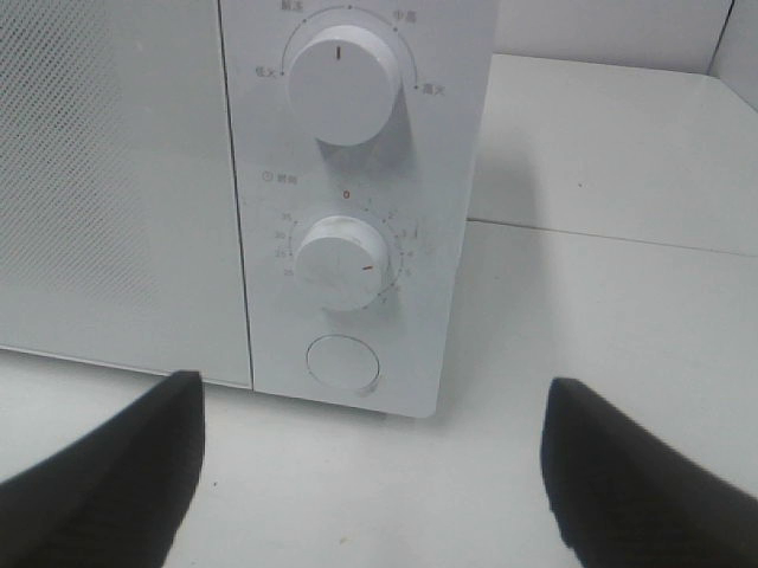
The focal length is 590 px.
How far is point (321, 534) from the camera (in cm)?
25.4
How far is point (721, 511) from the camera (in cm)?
7.6
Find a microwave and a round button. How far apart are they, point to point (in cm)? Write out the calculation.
Microwave: at (235, 176), depth ≈ 23.8 cm
Round button: at (340, 361), depth ≈ 27.9 cm
Gap across the image ≈ 9.0 cm
Depth gap = 27.9 - 23.8 = 4.1 cm
Total distance = sqrt(gap across the image^2 + depth gap^2) = sqrt(9.0^2 + 4.1^2) = 9.9 cm
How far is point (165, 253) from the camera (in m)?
0.264
